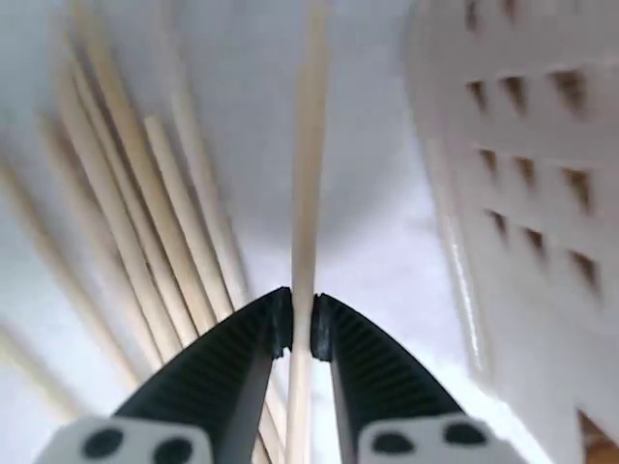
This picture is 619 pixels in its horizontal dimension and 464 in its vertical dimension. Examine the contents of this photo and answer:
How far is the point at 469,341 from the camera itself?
15.7 centimetres

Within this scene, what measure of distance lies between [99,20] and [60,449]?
0.103 m

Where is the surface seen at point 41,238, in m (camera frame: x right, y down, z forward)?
(-0.083, 0.002, 0.131)

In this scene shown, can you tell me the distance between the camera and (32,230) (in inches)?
5.13

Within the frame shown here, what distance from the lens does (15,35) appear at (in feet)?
0.375

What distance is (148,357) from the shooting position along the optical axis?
14.6 cm

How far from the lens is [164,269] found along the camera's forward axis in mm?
139

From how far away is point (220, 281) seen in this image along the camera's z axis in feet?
0.462

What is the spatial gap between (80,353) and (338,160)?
105 millimetres

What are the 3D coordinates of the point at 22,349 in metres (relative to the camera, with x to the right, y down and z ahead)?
(-0.095, 0.038, 0.141)

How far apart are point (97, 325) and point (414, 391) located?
0.105m

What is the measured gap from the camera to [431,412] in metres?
0.082

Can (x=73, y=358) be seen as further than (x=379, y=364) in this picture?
Yes

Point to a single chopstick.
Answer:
[308, 145]

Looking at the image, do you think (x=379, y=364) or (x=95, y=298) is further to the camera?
(x=95, y=298)

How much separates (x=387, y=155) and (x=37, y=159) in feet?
0.334

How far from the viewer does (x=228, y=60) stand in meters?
0.121
